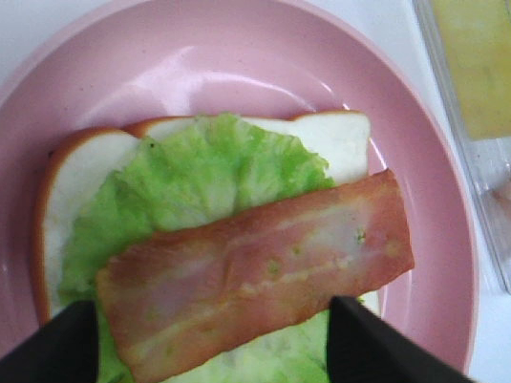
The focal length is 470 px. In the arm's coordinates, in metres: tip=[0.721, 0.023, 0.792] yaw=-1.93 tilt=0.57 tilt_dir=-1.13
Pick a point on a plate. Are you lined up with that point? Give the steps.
Plate: at (135, 61)
Going straight down, the gripper lands at: (176, 314)
Gap right in the picture ~ -0.008 m
Gap up in the picture ~ 0.084 m
Picture right, in the arm's axes = (cos(yaw), sin(yaw)) = (cos(-1.93), sin(-1.93)) = (-0.352, -0.936)
Picture up, in the arm's axes = (-sin(yaw), cos(yaw)) = (0.936, -0.352)
Move = gap right * picture right + gap up * picture up = -0.008 * (-0.352, -0.936) + 0.084 * (0.936, -0.352) = (0.081, -0.022) m
New position = tip + move = (0.721, 0.023) + (0.081, -0.022) = (0.802, 0.001) m
Distance to move = sqrt(0.081**2 + (-0.022)**2) = 0.084 m
Lined up (within 0.02 m)? 0.084 >= 0.02, so no
